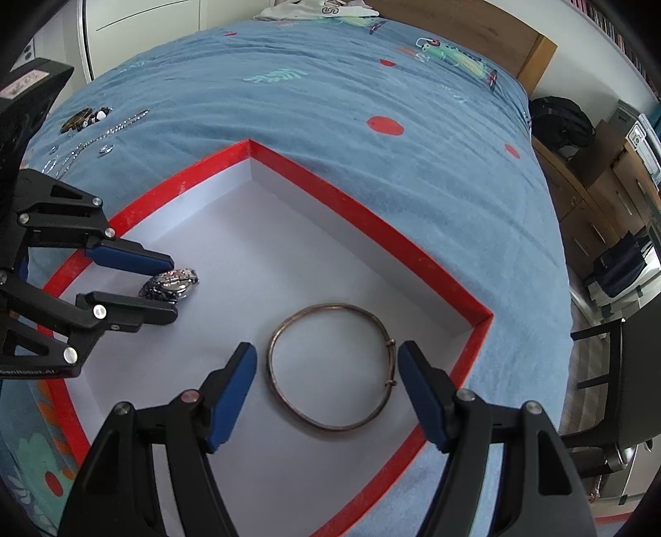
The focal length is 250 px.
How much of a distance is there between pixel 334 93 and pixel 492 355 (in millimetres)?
352

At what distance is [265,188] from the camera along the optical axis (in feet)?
0.576

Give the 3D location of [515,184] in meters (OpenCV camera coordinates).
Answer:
(0.270, -0.134, 0.270)

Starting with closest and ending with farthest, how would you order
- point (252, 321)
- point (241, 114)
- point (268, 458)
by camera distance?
point (268, 458), point (252, 321), point (241, 114)

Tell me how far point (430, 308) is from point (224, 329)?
0.119 m

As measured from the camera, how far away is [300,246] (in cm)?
15.9

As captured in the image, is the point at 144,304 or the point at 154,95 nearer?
the point at 144,304

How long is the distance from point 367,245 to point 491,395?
0.129 m

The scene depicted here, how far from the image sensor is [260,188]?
0.581 feet

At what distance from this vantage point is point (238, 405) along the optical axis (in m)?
0.087

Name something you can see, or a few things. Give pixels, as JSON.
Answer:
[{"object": "chain", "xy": [108, 131]}, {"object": "thin bronze bangle", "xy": [331, 367]}]

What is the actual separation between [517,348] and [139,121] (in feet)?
1.478

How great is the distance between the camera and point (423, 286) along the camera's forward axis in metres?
0.137

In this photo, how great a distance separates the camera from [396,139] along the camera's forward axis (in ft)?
0.785

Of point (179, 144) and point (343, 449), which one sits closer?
point (343, 449)

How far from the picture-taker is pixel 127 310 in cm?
9.7

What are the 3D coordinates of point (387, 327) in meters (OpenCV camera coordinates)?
(0.034, 0.028, 0.138)

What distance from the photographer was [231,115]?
8.51 inches
